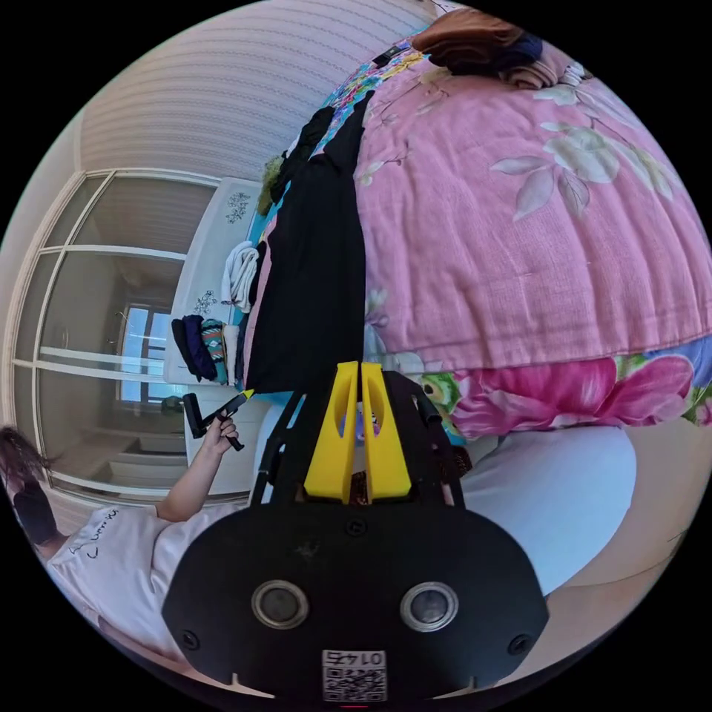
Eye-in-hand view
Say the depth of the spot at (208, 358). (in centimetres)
Around 92.0 centimetres
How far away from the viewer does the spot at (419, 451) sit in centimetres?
Around 7.0 centimetres
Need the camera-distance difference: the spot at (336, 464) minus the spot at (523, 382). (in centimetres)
Around -7.5 centimetres
